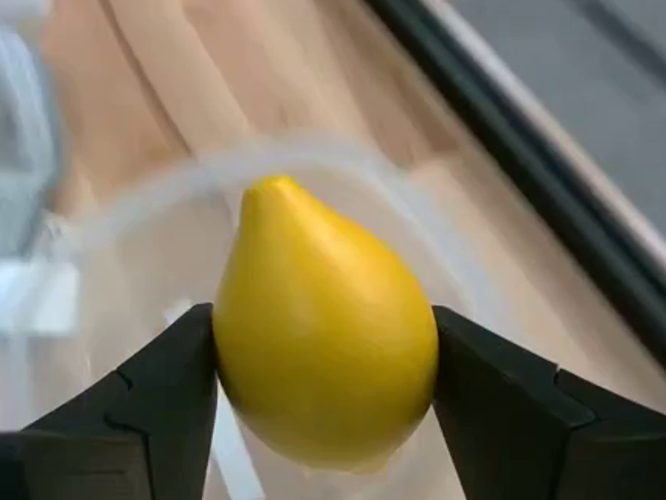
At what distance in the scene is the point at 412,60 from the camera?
28.2 centimetres

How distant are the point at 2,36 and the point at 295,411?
253mm

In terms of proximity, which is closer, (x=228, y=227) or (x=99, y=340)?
(x=99, y=340)

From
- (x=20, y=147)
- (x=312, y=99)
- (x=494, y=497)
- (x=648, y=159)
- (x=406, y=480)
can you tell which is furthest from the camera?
(x=648, y=159)

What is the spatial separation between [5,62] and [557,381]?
270 millimetres

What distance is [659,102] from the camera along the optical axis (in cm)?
134.9

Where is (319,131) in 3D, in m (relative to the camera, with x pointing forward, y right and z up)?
(0.261, -0.007, 0.061)

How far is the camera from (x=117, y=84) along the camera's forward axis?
26.9 centimetres

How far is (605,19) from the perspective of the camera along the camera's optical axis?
1.462m

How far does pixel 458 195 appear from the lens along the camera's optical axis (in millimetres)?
248

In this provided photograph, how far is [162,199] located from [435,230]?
13.3 cm

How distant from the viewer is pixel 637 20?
1.462 meters

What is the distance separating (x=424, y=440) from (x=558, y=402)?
0.476ft

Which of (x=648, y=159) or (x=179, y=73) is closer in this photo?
(x=179, y=73)

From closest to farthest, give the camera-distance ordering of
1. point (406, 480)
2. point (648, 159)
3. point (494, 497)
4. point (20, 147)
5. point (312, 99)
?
point (494, 497) → point (406, 480) → point (20, 147) → point (312, 99) → point (648, 159)

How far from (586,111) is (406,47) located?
123.2 cm

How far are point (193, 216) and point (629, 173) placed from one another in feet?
4.241

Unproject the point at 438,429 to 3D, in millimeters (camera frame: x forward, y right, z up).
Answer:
(204, 41, -71)

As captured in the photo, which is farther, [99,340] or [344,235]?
[99,340]

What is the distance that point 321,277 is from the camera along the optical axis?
0.085 m

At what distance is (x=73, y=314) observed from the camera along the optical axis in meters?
0.216

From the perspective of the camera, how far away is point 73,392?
0.203 meters

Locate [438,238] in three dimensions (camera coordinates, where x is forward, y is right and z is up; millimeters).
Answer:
(239, 48, 5)
